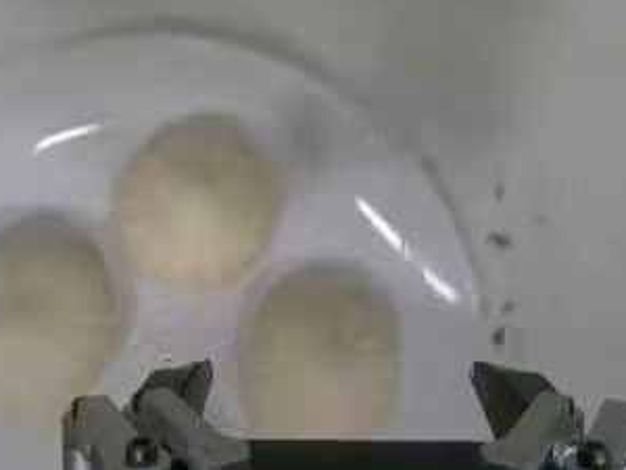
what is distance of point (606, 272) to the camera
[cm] 39.8 cm
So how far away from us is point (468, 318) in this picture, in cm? 36.5 cm
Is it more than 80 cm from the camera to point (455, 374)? no
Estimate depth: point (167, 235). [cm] 33.9 cm
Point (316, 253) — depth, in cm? 35.5 cm
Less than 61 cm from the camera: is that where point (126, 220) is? yes
